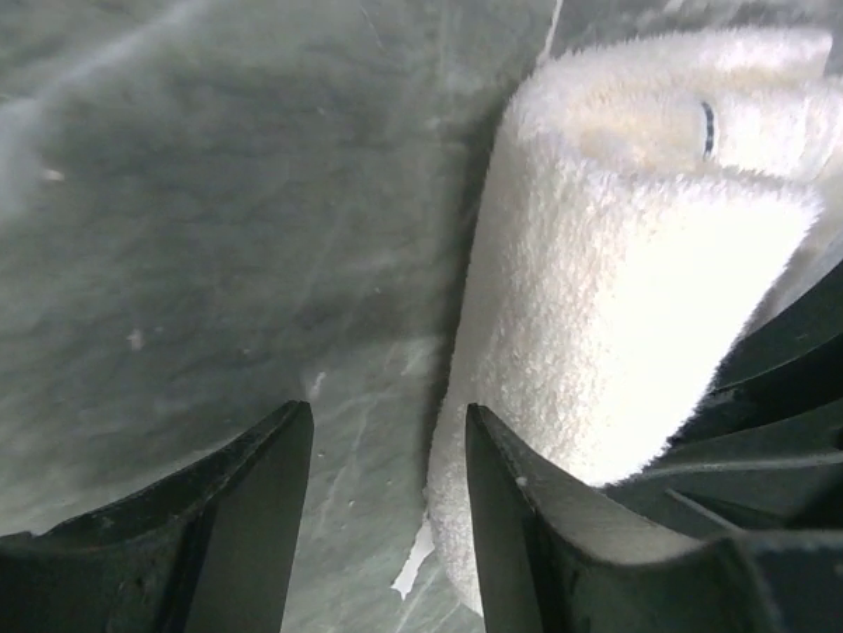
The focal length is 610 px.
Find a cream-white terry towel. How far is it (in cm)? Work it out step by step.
Position in the image: (690, 155)
Edges: (486, 189), (714, 373)
Apparent size = sqrt((714 - 486)^2 + (373 - 189)^2) = 293 px
Real size ≈ 6.6 cm
Depth = focal length * real size / apparent size = 610 * 6.6 / 293 = 13.7 cm
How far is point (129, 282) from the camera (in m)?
0.12
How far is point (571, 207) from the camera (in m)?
0.12
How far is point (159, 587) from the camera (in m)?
0.06
